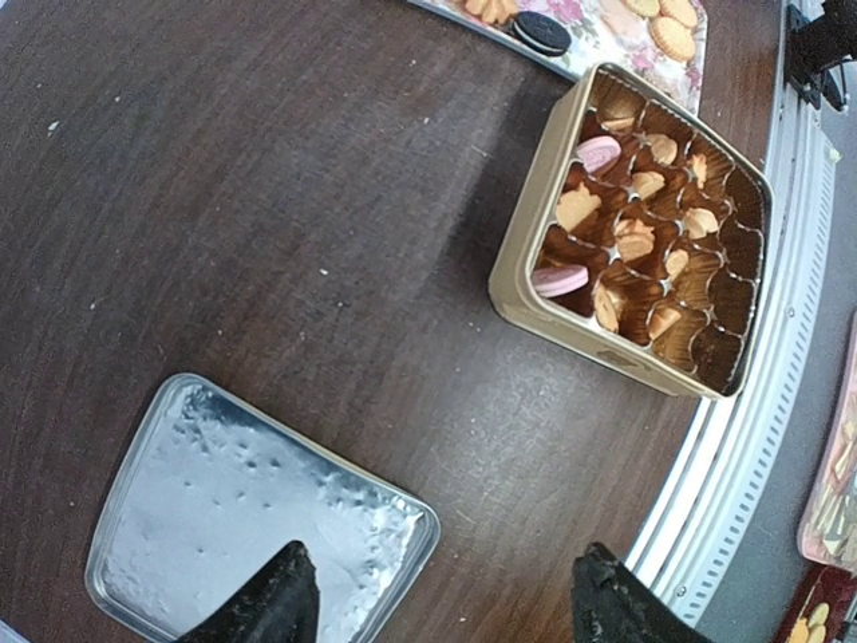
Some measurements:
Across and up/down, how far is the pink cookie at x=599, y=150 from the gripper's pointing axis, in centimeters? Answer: Right: 9.6 cm, then up: 8.7 cm
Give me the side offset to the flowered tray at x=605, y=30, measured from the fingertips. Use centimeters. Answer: Right: 13.8 cm
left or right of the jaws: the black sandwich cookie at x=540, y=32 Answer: Right
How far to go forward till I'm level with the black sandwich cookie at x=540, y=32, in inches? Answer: 10.7 in
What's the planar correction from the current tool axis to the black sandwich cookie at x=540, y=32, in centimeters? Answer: Right: 6.8 cm, then up: 17.3 cm
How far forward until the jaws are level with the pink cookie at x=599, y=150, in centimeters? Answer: 21.5 cm
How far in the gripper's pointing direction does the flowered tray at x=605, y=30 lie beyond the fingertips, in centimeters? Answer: 32.7 cm
